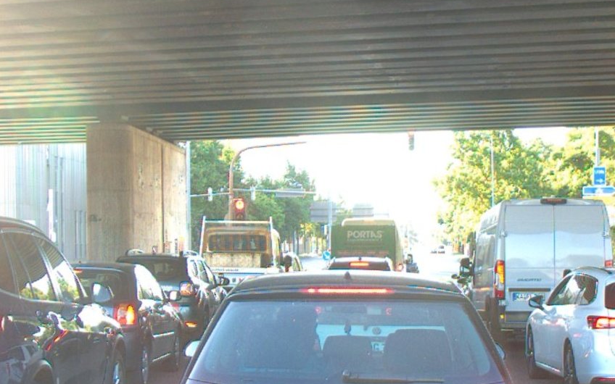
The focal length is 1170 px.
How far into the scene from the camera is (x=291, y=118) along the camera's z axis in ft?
109

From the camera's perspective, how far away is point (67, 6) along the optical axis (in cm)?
1760

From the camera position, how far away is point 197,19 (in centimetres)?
1829

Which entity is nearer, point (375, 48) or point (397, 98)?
point (375, 48)

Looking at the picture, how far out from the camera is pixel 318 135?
3728 centimetres

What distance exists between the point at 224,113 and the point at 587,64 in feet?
36.4

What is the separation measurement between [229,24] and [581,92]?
488 inches

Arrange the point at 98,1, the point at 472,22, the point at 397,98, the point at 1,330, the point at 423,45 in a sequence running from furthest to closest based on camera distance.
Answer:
1. the point at 397,98
2. the point at 423,45
3. the point at 472,22
4. the point at 98,1
5. the point at 1,330

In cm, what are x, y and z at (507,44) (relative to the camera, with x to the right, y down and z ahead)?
(359, -252, 2111)

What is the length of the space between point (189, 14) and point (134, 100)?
1026 centimetres

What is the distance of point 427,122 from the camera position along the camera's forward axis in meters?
34.4

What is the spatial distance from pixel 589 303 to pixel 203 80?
13.9 meters

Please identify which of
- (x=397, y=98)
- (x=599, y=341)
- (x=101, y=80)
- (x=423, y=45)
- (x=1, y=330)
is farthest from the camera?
(x=397, y=98)

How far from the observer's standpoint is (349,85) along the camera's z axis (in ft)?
85.9

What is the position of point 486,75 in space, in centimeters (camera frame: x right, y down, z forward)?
(379, -234, 2482)

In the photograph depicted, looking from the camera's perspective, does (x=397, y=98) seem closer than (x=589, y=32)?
No

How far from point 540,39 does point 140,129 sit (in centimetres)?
1650

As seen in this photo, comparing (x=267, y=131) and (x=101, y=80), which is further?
(x=267, y=131)

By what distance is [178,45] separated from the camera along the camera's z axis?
20521 millimetres

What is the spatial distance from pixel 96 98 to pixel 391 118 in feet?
29.4

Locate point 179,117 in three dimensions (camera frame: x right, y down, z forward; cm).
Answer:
(-348, -194, 3205)

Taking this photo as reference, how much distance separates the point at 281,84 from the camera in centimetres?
2581

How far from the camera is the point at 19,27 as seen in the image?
18899 millimetres
